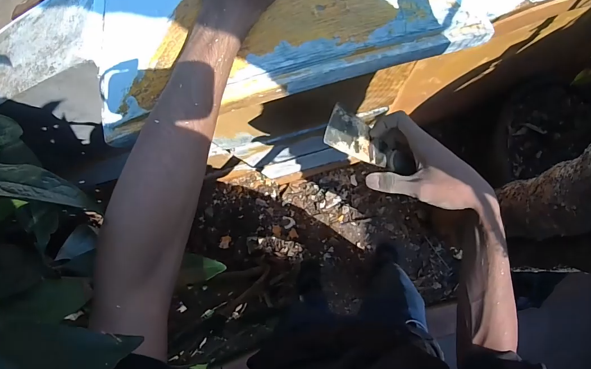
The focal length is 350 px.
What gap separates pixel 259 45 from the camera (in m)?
0.333

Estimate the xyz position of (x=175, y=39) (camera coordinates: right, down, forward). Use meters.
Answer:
(-0.126, -0.147, 0.321)

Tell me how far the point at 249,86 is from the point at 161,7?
13.4cm

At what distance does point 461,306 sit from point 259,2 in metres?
0.413

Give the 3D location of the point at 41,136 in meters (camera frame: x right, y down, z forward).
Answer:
(-0.510, -0.077, 0.553)

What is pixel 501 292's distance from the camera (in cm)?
33.7

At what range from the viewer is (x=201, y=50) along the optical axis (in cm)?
27.2

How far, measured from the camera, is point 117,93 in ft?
1.149

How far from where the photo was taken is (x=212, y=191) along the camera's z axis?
1.607 meters

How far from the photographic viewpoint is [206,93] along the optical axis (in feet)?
0.887

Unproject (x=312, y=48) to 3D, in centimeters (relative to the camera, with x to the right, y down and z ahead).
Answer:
(1.7, -14.0, 33.8)

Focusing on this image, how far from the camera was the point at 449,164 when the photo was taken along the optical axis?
345mm

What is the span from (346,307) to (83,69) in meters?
1.289

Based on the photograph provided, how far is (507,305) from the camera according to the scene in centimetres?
33.7

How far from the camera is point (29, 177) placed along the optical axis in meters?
0.196
